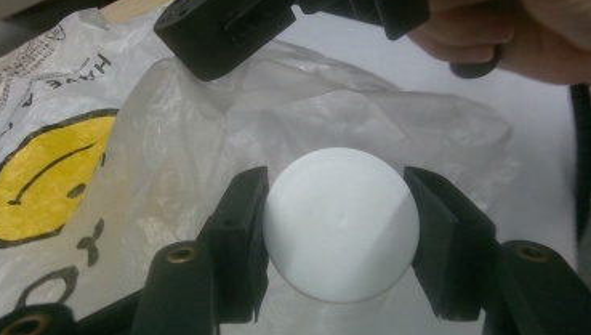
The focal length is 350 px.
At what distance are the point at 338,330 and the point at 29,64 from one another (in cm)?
32.8

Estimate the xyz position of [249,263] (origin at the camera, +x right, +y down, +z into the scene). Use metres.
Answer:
(-0.009, 0.020, 0.071)

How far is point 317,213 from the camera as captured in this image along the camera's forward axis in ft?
0.248

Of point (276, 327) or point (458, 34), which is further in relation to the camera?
point (276, 327)

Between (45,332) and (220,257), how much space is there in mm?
29

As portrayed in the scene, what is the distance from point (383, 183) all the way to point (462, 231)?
19 millimetres

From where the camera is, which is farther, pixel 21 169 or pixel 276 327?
pixel 21 169

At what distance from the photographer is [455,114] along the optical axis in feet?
1.040

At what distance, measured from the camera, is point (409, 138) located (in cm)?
29.7

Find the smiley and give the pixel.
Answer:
(39, 178)

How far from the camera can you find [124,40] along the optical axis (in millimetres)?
321

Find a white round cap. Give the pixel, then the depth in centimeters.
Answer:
(340, 225), 7.4 centimeters

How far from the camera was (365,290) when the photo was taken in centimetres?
7.1

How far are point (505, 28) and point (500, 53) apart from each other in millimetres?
22

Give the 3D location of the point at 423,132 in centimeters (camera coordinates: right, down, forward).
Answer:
(11.2, -3.1, 30.1)

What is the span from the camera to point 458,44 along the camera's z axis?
0.143 meters

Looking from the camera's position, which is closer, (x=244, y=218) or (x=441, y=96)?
(x=244, y=218)

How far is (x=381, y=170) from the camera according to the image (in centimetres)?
7.9

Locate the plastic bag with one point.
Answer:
(164, 133)

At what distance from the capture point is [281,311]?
0.208m
